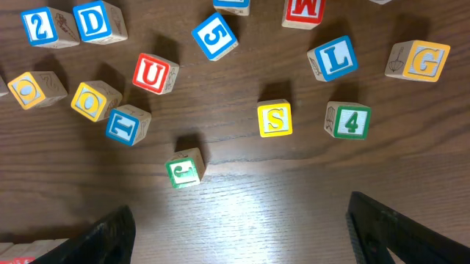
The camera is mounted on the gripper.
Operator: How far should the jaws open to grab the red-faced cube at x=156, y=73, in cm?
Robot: ~3.7 centimeters
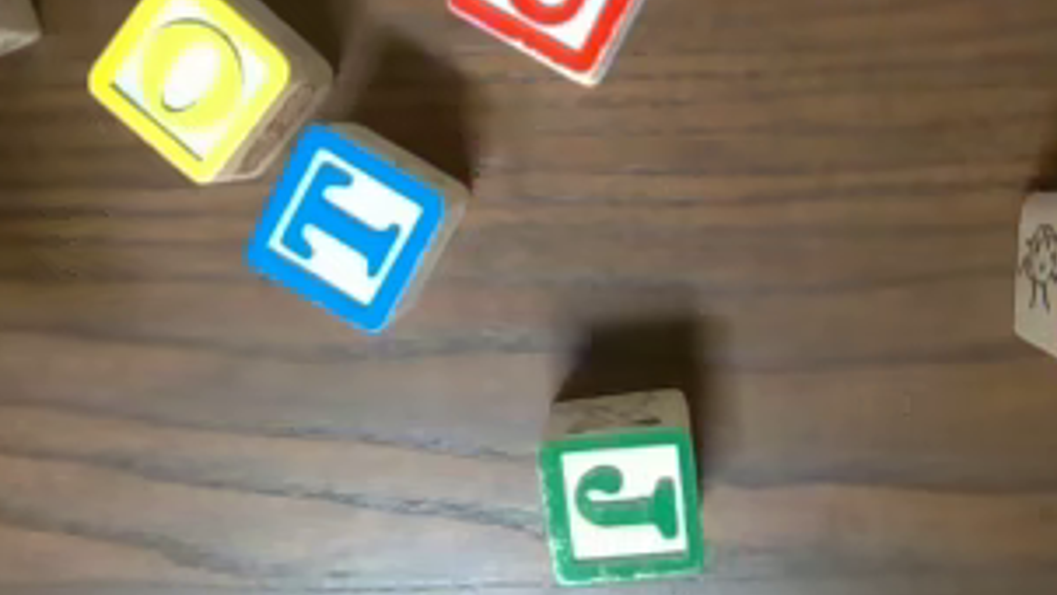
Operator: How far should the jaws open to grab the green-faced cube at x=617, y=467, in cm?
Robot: ~2.9 centimeters
